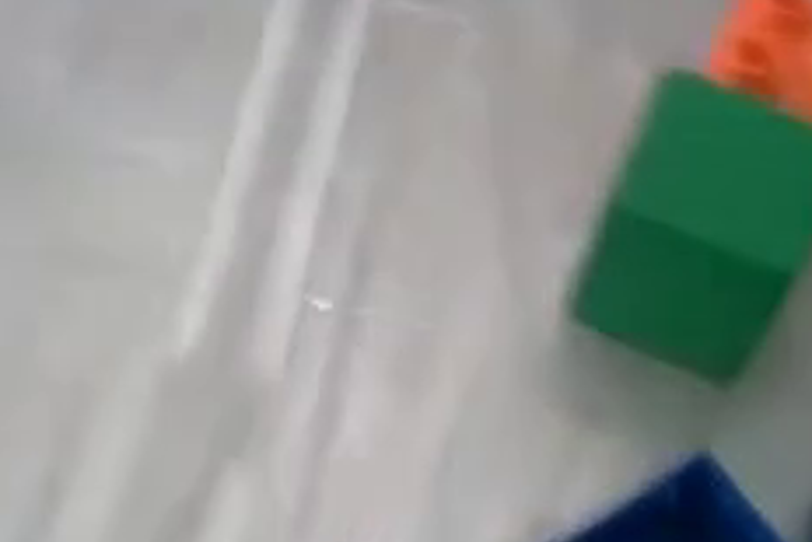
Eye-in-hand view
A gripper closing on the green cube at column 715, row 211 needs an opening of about 1.1in.
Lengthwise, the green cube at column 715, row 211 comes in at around 1.7in.
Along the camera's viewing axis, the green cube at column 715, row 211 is 6.4in out.
